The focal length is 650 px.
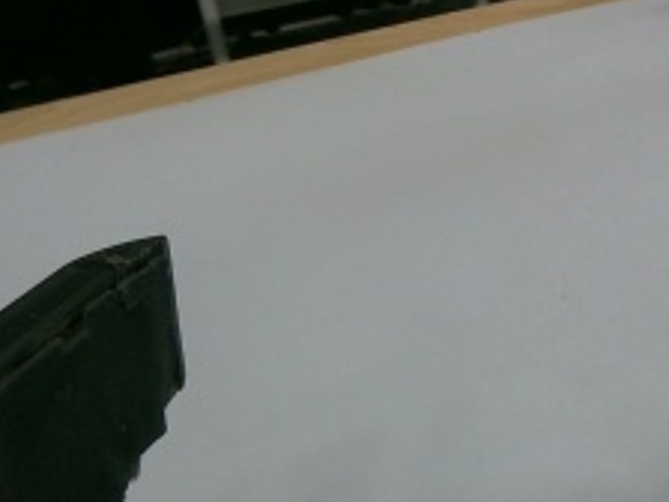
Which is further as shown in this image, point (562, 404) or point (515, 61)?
point (515, 61)

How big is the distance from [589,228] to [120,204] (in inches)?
8.48

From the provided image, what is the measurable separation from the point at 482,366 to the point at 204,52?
1.731 m

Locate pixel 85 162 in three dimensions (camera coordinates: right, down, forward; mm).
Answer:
(-128, -46, 360)

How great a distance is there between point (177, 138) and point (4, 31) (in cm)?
170.5

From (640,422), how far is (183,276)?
18.0cm

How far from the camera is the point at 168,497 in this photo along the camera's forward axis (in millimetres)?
194

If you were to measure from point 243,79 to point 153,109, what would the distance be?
6.6cm

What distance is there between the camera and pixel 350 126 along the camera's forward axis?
14.04 inches

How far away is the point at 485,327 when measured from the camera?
226 mm

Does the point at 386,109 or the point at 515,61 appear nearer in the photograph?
the point at 386,109

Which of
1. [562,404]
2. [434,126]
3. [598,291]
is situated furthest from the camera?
[434,126]

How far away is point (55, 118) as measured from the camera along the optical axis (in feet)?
1.487

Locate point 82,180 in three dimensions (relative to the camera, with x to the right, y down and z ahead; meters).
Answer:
(-0.124, -0.035, 0.345)

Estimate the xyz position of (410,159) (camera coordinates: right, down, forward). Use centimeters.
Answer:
(3.8, -4.5, 32.1)

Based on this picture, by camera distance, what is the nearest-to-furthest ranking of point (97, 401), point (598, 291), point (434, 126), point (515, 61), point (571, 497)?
1. point (97, 401)
2. point (571, 497)
3. point (598, 291)
4. point (434, 126)
5. point (515, 61)

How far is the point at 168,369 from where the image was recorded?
0.091 m

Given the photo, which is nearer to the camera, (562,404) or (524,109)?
(562,404)

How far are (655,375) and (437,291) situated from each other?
0.272 feet

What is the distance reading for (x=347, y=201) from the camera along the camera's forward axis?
11.79 inches

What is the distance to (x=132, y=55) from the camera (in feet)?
5.519

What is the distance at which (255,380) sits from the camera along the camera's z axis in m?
0.223

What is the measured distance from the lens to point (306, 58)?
1.603 feet
